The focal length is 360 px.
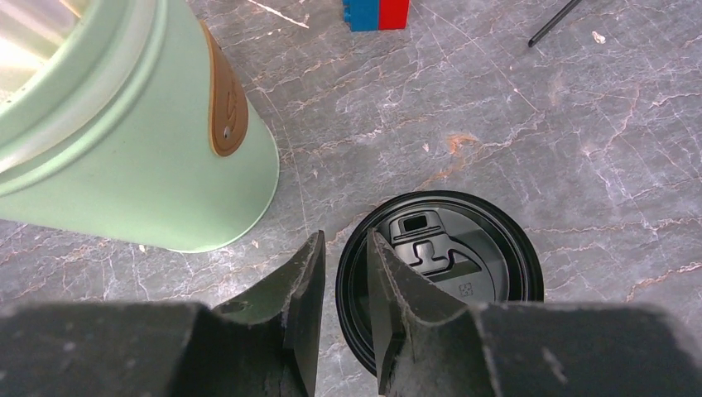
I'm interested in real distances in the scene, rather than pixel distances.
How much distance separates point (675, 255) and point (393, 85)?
197 millimetres

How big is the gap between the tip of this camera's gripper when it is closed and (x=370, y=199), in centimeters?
7.7

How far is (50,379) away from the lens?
0.099 ft

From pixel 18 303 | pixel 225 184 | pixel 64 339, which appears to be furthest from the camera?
pixel 18 303

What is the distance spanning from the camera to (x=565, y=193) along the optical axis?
21.9 cm

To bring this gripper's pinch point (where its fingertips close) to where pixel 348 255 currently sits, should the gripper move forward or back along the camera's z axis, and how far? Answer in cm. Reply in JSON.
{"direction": "forward", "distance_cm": 2.7}

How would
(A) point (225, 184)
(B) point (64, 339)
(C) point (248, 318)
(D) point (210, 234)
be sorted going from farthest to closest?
(D) point (210, 234) → (A) point (225, 184) → (C) point (248, 318) → (B) point (64, 339)

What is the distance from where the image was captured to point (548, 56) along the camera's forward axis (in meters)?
0.241

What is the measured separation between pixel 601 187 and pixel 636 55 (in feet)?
0.326

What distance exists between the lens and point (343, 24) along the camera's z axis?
255 millimetres

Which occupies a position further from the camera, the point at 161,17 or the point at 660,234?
the point at 660,234

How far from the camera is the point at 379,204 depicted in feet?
0.731

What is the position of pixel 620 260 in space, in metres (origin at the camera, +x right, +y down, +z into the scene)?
(0.159, 0.035, 0.208)

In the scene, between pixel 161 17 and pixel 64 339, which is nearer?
pixel 64 339

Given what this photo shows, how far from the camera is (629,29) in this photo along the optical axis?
24.3 cm

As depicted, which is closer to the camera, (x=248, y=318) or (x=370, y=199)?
(x=248, y=318)

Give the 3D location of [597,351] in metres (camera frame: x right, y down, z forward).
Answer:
(0.022, 0.013, 0.031)

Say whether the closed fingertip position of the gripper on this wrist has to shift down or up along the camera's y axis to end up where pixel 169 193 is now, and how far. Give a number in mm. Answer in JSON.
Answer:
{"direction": "up", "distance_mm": 19}

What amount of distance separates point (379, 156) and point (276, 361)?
0.186m

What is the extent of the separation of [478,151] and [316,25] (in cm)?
14.5

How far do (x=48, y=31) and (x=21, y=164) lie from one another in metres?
0.033

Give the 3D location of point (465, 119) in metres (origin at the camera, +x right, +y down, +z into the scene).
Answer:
(0.076, -0.052, 0.233)

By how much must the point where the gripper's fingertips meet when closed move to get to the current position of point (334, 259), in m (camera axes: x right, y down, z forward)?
(-0.008, 0.019, 0.067)

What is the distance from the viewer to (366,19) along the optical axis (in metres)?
0.241

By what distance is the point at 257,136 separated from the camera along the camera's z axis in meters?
0.187

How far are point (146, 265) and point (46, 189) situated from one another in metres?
0.139

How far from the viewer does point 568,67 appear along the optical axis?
0.782ft
